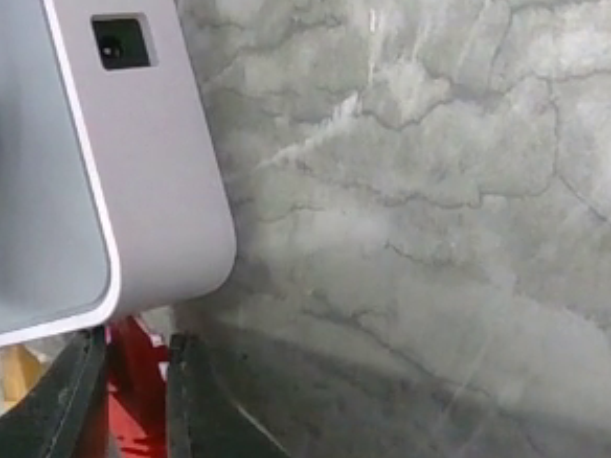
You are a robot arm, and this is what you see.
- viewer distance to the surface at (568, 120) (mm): 99
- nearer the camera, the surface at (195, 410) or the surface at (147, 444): surface at (195, 410)
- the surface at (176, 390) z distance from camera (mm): 113
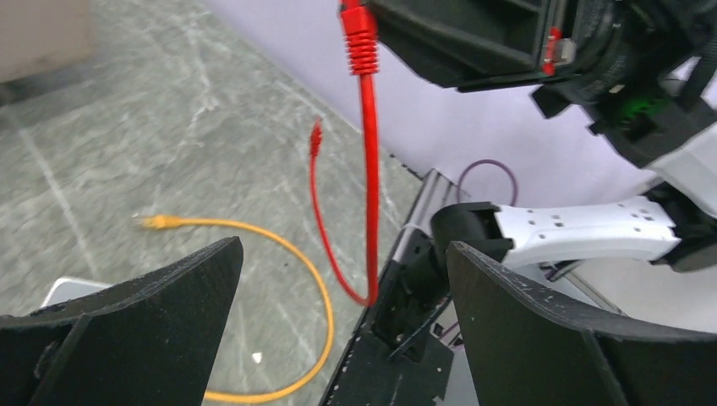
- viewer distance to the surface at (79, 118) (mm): 383
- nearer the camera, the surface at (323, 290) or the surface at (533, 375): surface at (533, 375)
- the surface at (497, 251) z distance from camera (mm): 369
